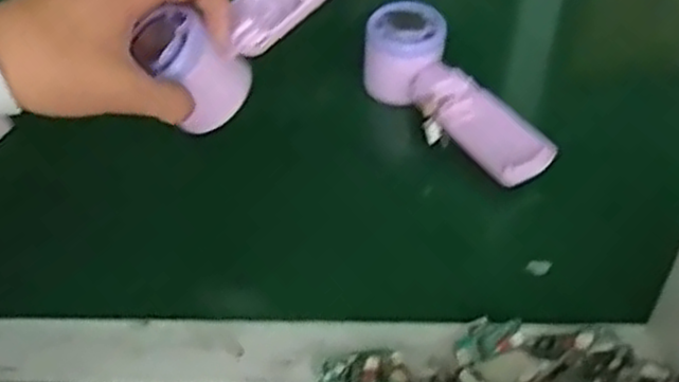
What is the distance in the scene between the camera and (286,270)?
2.693 ft

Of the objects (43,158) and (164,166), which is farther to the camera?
(164,166)

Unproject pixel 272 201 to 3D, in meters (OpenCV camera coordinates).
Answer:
(-0.067, 0.010, 0.775)

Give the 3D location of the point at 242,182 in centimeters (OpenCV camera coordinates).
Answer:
(-9.4, -0.8, 74.8)

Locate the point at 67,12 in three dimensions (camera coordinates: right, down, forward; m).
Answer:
(-0.126, -0.083, 0.354)

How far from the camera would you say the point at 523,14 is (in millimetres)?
754

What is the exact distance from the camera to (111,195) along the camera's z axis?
26.88 inches

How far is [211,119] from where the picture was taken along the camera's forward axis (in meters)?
0.442

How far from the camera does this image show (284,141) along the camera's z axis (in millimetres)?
742

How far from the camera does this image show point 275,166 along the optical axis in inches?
29.70

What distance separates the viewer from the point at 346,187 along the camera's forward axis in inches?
31.31

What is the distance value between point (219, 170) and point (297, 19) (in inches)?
12.95

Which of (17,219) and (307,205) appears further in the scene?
(307,205)

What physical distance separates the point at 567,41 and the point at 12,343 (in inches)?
24.60

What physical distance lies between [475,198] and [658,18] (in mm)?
248

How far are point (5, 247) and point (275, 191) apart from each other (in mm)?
255

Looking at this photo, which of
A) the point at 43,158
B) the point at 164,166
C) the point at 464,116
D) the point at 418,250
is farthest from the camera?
the point at 418,250

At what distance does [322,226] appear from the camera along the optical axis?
812mm

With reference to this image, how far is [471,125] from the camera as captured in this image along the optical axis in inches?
21.09

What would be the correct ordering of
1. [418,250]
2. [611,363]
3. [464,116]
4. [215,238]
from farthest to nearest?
[418,250] > [215,238] > [464,116] > [611,363]

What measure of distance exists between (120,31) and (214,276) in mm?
460

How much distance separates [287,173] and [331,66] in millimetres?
118

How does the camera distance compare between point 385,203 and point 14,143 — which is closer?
point 14,143
